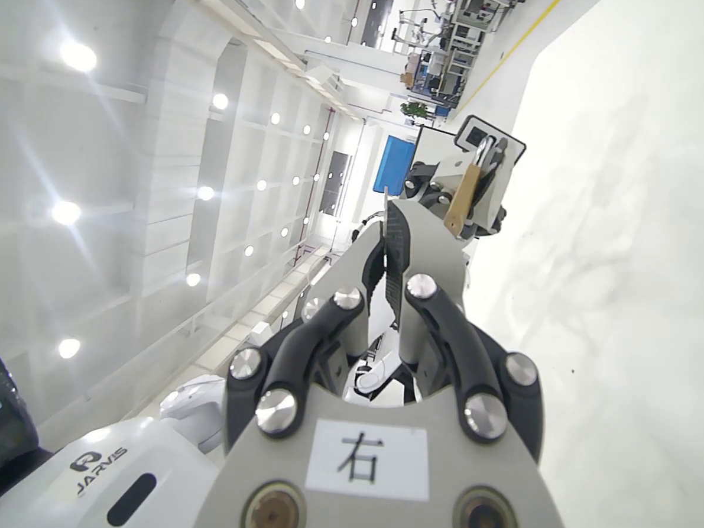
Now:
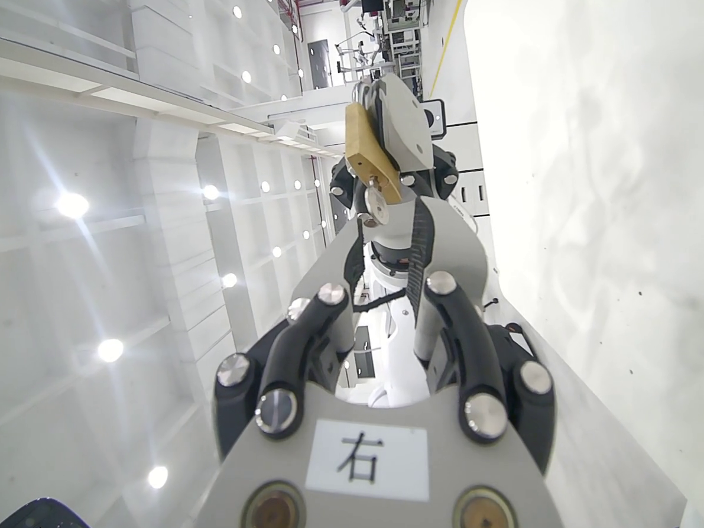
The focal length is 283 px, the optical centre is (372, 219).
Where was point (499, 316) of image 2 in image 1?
hidden
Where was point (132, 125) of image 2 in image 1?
[169, 3]
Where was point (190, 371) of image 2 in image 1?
[136, 263]
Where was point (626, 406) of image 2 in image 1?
hidden
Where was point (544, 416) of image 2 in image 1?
on the gripper
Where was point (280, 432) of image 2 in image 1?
on the gripper
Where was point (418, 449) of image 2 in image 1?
on the gripper
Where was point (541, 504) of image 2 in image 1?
on the gripper
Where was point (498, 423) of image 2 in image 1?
on the gripper
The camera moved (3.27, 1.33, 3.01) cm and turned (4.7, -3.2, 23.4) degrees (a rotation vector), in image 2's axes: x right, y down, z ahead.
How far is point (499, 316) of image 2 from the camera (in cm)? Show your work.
Match in image 1: hidden, so can't triangulate
Estimated depth: about 256.8 cm
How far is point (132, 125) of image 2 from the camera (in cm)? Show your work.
Match in image 1: (169, 3)
Lens distortion: too large to triangulate
Estimated depth: about 329.8 cm
